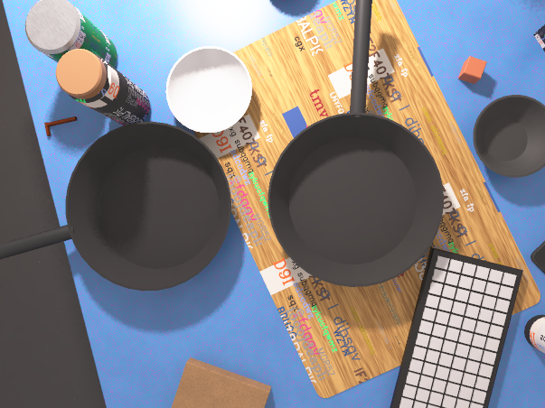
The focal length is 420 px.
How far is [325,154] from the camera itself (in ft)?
2.05

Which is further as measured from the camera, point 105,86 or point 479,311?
point 479,311

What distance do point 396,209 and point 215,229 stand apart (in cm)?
26.8

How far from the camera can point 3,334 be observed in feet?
4.30

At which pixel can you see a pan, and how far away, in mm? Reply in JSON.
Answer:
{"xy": [356, 187], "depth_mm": 619}

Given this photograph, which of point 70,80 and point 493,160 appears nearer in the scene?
point 70,80

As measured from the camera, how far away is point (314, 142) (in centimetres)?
61.3

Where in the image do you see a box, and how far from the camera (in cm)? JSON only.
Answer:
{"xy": [220, 400], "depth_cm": 60.4}

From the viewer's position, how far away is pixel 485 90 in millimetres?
613

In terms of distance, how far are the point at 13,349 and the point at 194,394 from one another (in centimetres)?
98.7

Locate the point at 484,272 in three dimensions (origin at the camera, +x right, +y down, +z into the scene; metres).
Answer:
(0.300, 0.096, 0.582)

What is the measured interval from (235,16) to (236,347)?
49.8 centimetres

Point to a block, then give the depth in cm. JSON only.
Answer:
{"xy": [472, 69], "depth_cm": 59.2}

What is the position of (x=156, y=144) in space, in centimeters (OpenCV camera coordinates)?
(-17.3, -8.8, 64.9)

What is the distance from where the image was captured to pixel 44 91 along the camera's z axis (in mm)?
677

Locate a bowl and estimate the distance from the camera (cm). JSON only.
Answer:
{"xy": [209, 89], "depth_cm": 64.7}

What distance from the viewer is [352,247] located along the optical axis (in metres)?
0.61

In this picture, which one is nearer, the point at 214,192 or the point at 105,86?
the point at 105,86

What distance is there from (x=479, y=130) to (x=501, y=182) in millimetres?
83

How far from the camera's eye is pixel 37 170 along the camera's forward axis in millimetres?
1326

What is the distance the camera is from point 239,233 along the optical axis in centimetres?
63.7
